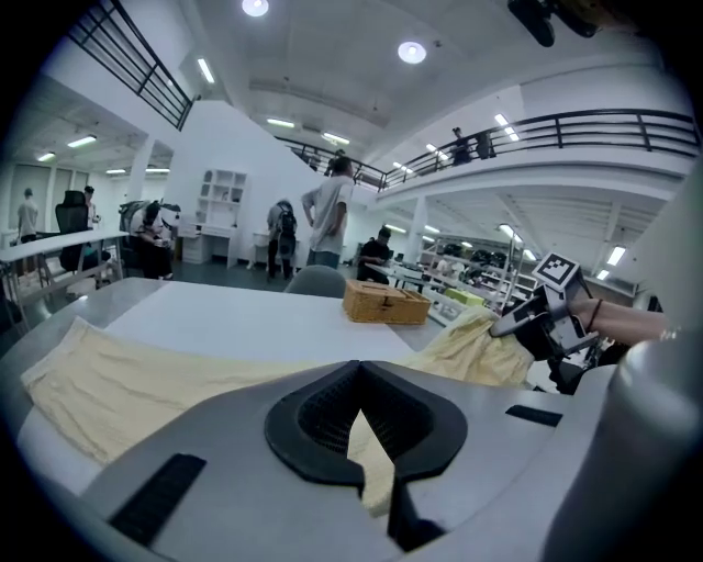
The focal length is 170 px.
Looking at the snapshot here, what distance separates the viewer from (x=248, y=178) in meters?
2.759

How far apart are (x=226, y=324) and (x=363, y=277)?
2.191 m

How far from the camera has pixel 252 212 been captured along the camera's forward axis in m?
3.041

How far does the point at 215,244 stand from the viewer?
9.816 ft

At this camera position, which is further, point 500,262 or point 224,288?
point 500,262

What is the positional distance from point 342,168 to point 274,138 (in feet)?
9.315

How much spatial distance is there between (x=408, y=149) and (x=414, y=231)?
15.771 ft

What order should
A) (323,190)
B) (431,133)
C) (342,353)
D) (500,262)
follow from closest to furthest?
1. (342,353)
2. (323,190)
3. (500,262)
4. (431,133)

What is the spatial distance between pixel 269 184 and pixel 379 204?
11.448 feet

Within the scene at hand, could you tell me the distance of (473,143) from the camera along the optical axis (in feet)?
7.559

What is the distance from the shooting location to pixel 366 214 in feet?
20.870

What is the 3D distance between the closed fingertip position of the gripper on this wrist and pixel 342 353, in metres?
0.261

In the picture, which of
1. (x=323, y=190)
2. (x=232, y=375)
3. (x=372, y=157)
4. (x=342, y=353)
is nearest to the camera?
(x=232, y=375)

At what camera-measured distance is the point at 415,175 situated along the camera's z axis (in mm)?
4387

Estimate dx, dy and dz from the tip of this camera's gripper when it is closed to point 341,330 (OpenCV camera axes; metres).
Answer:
(-0.050, 0.083, 0.322)

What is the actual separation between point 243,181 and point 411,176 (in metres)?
4.539

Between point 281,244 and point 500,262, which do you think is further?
point 281,244

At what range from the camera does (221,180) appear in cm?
253.3

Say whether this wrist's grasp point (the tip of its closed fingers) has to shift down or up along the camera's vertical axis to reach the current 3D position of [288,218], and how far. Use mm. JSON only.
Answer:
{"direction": "up", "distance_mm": 1085}

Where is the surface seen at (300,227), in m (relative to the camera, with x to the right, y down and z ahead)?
(-1.290, -1.194, 3.597)

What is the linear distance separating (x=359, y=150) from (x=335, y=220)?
821.4 cm

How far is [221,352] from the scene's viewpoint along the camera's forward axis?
0.791 feet

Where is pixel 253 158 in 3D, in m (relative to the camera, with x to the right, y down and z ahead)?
(-2.179, -2.555, 2.698)

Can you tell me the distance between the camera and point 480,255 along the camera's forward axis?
7.417ft

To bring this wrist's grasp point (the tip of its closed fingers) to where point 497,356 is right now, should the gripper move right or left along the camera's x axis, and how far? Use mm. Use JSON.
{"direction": "right", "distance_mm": 237}

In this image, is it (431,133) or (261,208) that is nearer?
(261,208)

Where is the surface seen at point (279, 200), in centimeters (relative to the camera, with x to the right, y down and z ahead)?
(-168.2, -173.5, 322.6)
